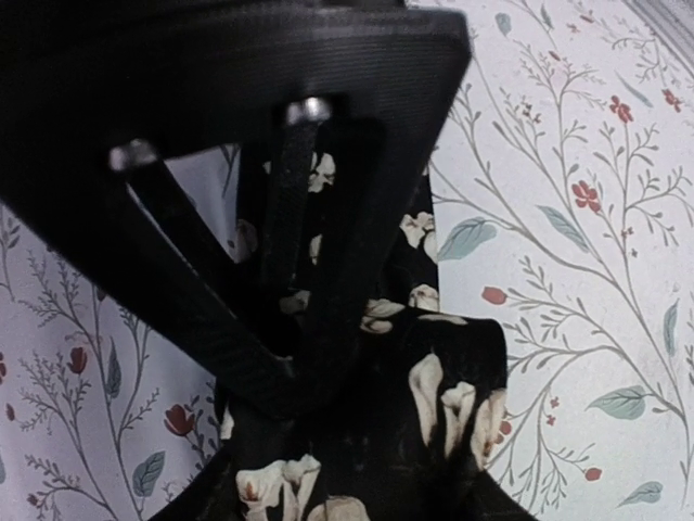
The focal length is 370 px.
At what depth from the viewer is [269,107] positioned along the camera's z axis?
39 millimetres

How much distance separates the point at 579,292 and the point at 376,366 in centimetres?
9.7

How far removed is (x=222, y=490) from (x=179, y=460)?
0.215 ft

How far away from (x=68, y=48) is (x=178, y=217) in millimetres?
70

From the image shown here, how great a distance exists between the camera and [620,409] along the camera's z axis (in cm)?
10.9

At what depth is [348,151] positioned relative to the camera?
52mm

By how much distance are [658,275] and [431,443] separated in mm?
140

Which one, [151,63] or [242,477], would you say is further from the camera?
[242,477]

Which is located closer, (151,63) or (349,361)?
(151,63)

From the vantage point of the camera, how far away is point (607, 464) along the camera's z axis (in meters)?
0.102

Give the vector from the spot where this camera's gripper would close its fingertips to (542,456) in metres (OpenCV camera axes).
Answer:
(0.071, 0.020, 0.012)

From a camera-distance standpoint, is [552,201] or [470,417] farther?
[552,201]

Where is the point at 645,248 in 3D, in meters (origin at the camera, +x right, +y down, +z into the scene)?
(0.137, -0.003, 0.129)

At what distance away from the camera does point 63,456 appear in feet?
0.353

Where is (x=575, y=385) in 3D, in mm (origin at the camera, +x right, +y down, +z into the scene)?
(86, 48, 113)

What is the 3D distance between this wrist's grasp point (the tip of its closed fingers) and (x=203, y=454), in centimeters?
5.5

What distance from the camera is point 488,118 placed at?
150 millimetres

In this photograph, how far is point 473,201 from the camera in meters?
0.137

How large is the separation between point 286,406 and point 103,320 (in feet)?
0.327

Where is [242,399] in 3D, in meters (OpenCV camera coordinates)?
(-0.024, 0.034, 0.079)

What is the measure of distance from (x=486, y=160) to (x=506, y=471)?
121 millimetres

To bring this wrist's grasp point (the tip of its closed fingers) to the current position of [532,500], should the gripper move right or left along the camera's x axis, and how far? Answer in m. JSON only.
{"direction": "right", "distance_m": 0.068}

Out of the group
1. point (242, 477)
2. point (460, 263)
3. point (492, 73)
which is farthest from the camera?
point (492, 73)

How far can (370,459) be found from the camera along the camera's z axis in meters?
0.068

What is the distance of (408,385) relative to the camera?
0.074 meters

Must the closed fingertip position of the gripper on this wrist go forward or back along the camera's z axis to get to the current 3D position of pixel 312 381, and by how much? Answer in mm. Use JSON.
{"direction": "back", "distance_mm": 21}

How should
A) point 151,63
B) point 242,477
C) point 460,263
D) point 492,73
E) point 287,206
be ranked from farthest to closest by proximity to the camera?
point 492,73, point 460,263, point 287,206, point 242,477, point 151,63
